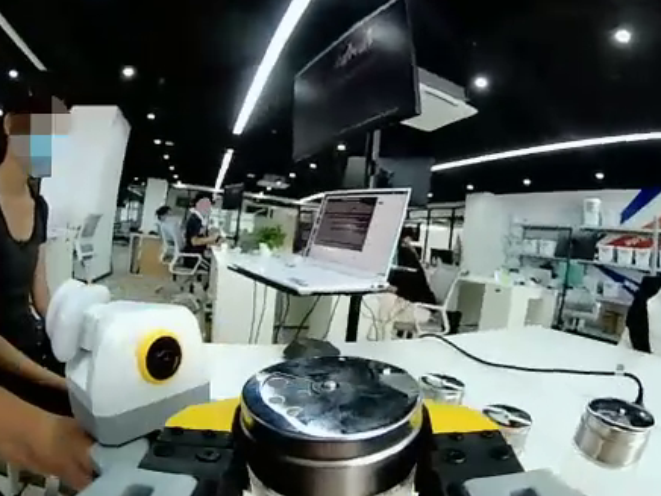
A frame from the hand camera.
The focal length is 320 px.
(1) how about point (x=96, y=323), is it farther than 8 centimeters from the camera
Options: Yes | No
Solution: Yes
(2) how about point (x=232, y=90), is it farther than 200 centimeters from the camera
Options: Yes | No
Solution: Yes
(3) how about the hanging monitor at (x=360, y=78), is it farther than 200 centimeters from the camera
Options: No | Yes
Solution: No
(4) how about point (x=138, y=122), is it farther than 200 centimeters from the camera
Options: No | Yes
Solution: Yes
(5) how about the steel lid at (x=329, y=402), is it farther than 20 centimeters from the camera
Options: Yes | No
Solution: No
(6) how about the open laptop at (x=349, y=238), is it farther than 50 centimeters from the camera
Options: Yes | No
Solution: Yes
